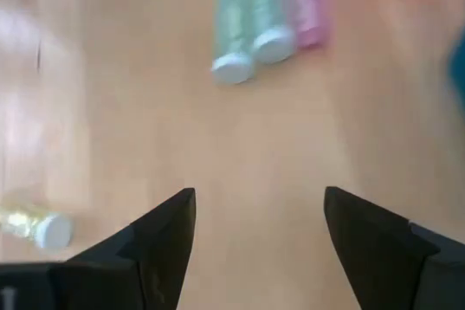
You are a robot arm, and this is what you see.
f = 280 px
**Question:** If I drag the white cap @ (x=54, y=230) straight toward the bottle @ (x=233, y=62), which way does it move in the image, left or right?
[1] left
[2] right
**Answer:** [2] right

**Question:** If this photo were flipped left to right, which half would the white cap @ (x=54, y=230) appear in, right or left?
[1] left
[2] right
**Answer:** [2] right

